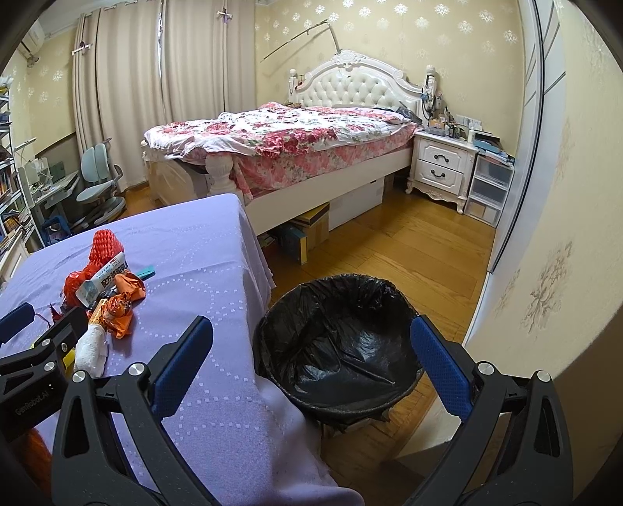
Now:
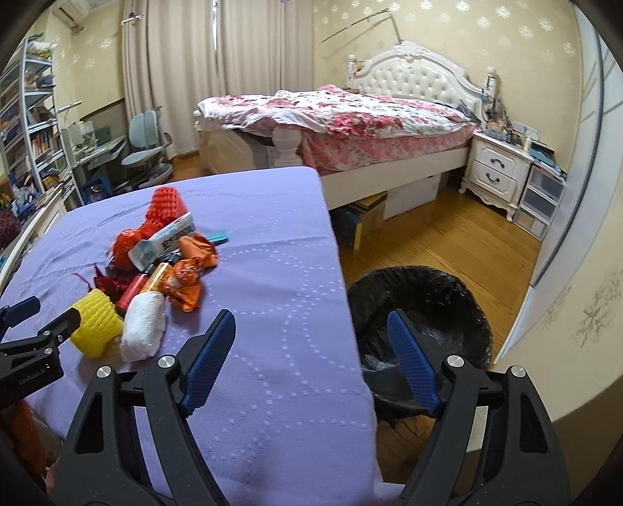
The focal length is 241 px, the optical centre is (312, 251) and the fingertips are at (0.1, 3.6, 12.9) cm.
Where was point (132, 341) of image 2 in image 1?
[80, 365]
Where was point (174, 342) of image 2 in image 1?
[114, 365]
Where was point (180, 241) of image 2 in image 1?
[115, 279]
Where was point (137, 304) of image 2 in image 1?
[83, 335]
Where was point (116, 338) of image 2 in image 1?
[72, 363]
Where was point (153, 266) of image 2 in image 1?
[96, 302]
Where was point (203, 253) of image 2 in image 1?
[132, 287]
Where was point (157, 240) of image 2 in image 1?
[97, 279]
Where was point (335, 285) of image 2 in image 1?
[236, 305]
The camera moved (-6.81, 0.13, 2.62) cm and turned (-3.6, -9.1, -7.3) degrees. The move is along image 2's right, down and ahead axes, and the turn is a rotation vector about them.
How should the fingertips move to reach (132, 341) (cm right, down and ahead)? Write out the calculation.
Same point in image 1: (80, 365)
Lens distortion: too large to triangulate
Depth by eye ≈ 13.9 cm
Right of the camera ≈ -14.2 cm
Down from the camera ≈ 7.1 cm
From the fingertips = (right, down, depth) - fingertips = (-14.2, 7.1, 13.9) - (0.1, 3.6, 12.9) = (-14.3, 3.5, 1.0) cm
Would the fingertips close on that exact spot? no
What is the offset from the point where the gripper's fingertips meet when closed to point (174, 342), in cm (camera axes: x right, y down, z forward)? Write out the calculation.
Same point in image 1: (114, 365)
Lens distortion: too large to triangulate
Depth by eye ≈ 17.7 cm
Right of the camera ≈ -12.3 cm
Down from the camera ≈ 8.1 cm
From the fingertips = (right, down, depth) - fingertips = (-12.3, 8.1, 17.7) - (0.1, 3.6, 12.9) = (-12.4, 4.5, 4.8) cm
Would the fingertips close on that exact spot? no
